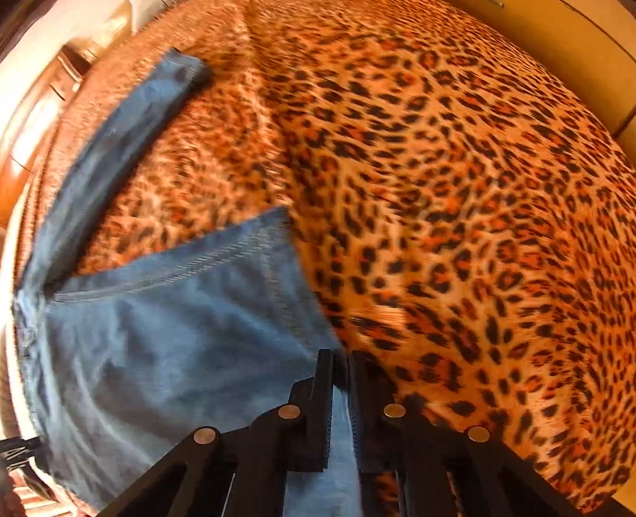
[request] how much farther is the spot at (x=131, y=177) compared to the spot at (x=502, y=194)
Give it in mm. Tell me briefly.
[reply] 91 mm more distance.
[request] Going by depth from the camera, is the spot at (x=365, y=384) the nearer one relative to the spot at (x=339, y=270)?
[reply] yes
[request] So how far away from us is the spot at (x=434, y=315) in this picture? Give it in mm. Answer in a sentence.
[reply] The camera is 124 mm from the spot at (x=434, y=315).
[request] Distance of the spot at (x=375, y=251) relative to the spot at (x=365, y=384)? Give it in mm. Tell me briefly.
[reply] Somewhere around 70 mm.
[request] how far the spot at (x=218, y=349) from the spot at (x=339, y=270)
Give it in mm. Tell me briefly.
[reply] 77 mm or so.
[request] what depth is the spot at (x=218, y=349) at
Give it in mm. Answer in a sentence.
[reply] I'd say 134 mm.
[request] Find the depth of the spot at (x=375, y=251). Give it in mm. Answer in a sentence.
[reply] That's 138 mm.
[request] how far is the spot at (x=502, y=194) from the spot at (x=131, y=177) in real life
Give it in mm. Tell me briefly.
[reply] ~305 mm
